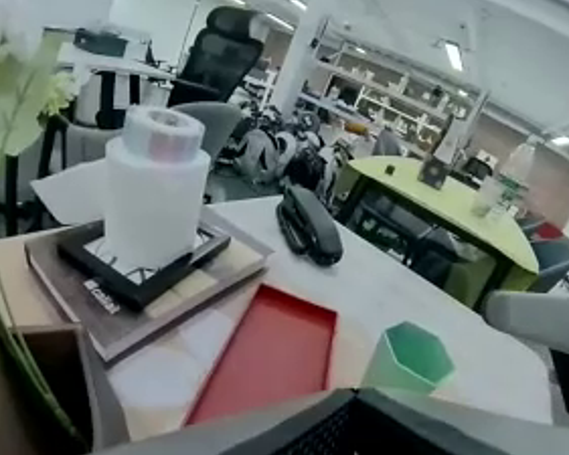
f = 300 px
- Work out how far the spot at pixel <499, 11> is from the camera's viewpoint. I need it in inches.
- Approx. 90.9 inches
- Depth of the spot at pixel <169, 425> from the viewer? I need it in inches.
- Approx. 8.1 inches
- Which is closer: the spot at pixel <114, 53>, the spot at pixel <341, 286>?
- The spot at pixel <341, 286>
